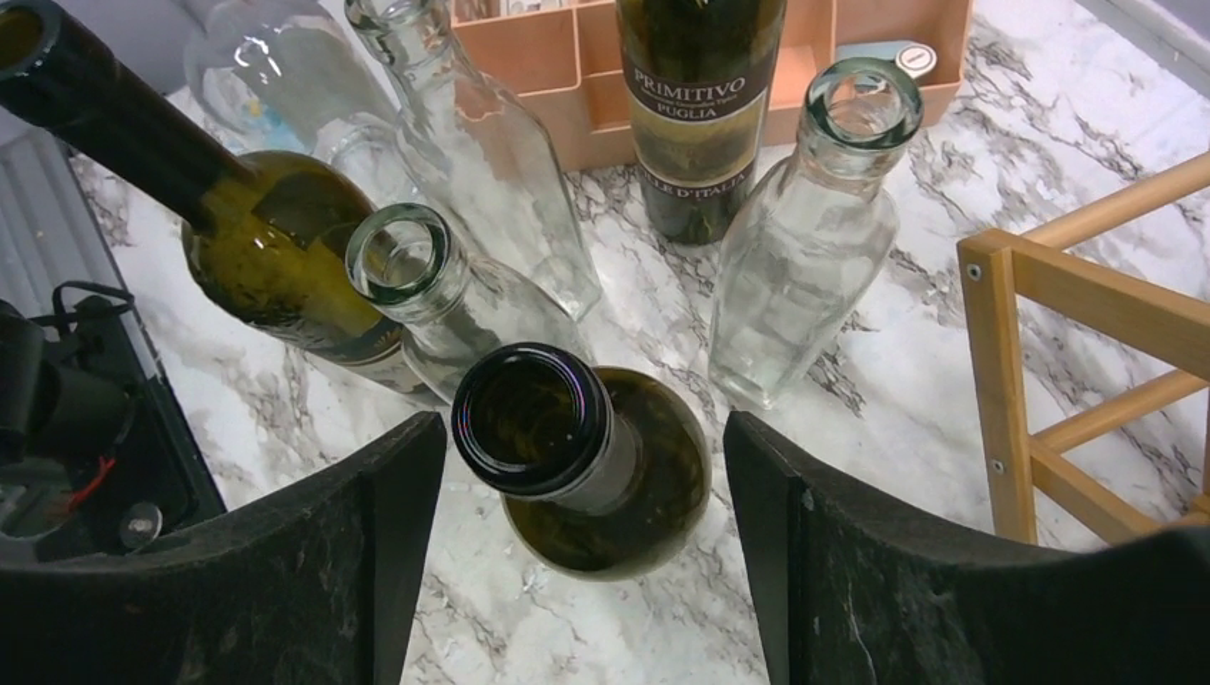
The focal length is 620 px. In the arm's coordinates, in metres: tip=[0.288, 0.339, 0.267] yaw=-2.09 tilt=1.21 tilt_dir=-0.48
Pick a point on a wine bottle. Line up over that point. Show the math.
Wine bottle: pixel (270, 210)
Where the gripper would land: (586, 425)
Error right in the image ≈ -0.124 m
Error up in the image ≈ 0.092 m
Image right, in the arm's axes = (cos(yaw), sin(yaw)) = (cos(-2.09), sin(-2.09)) = (-0.496, -0.868)
Image up, in the arm's axes = (-sin(yaw), cos(yaw)) = (0.868, -0.496)
Move = error right × image right + error up × image up = -0.124 × (-0.496, -0.868) + 0.092 × (0.868, -0.496) = (0.141, 0.062) m
New position = tip + move = (0.288, 0.339) + (0.141, 0.062) = (0.429, 0.401) m
Length of the move = √(0.141² + 0.062²) = 0.154 m
Lined up before moving (within 0.02 m)? 0.154 ≥ 0.02, so no
